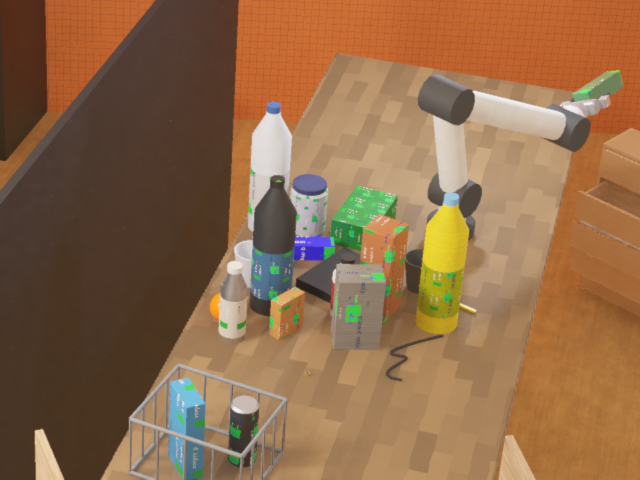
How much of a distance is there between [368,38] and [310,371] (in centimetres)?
291.2

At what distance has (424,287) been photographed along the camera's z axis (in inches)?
141.01

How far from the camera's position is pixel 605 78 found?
428.0 cm

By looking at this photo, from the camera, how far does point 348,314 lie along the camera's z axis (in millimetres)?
3503

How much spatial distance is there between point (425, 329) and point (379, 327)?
0.459ft

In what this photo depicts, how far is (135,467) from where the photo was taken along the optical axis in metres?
3.178

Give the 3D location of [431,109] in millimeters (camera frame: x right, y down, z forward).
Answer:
(241, -282, 3719)

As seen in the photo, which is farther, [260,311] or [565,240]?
[565,240]

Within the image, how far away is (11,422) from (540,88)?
184.1 centimetres

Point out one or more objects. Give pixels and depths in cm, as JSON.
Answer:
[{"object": "box", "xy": [387, 254], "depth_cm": 356.3}]

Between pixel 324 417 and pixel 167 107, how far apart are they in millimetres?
1163

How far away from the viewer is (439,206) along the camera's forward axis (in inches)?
154.82

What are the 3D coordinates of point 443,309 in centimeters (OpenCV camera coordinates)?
(25.7, 14.5, 358.8)

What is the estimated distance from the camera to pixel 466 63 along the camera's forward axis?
628.0 centimetres

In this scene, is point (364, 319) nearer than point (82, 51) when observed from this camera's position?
Yes

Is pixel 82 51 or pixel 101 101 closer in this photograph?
pixel 101 101

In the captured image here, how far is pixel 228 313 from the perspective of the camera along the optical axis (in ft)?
11.489

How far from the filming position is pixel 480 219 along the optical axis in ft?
13.226
